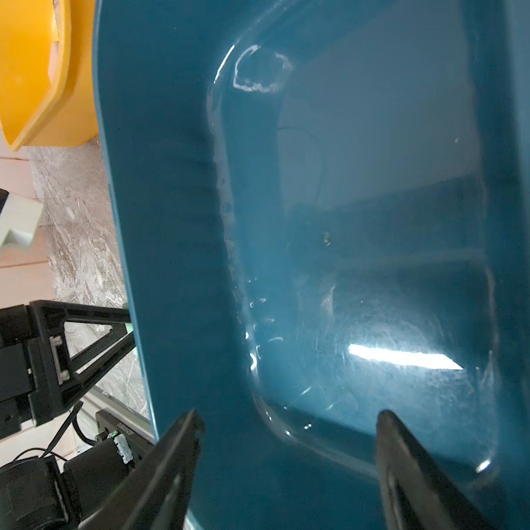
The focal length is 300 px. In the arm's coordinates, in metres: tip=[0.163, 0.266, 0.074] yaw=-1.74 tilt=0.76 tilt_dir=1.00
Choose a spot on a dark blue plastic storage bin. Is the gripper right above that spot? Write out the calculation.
Dark blue plastic storage bin: at (336, 153)
Spot straight below the gripper: (378, 356)
Gap right in the image: about -0.025 m
Gap up in the image: about 0.088 m
Image right, in the arm's axes = (cos(yaw), sin(yaw)) = (cos(-1.74), sin(-1.74)) = (-0.168, -0.986)
Image up, in the arm's axes = (-sin(yaw), cos(yaw)) = (0.986, -0.168)
Move = gap right * image right + gap up * image up = -0.025 * (-0.168, -0.986) + 0.088 * (0.986, -0.168) = (0.091, 0.010) m
Goal = tip + move = (0.163, 0.266) + (0.091, 0.010) = (0.254, 0.276) m
Length of the move = sqrt(0.091^2 + 0.010^2) = 0.092 m
Lined up (within 0.02 m)? 0.092 >= 0.02, so no
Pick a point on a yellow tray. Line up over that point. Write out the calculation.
Yellow tray: at (45, 109)
Spot straight below the gripper: (378, 356)
Gap right in the image: about -0.217 m
Gap up in the image: about 0.123 m
Image right, in the arm's axes = (cos(yaw), sin(yaw)) = (cos(-1.74), sin(-1.74)) = (-0.168, -0.986)
Image up, in the arm's axes = (-sin(yaw), cos(yaw)) = (0.986, -0.168)
Move = gap right * image right + gap up * image up = -0.217 * (-0.168, -0.986) + 0.123 * (0.986, -0.168) = (0.158, 0.193) m
Goal = tip + move = (0.163, 0.266) + (0.158, 0.193) = (0.321, 0.459) m
Length of the move = sqrt(0.158^2 + 0.193^2) = 0.249 m
Lined up already (within 0.02 m)? 0.249 >= 0.02, so no
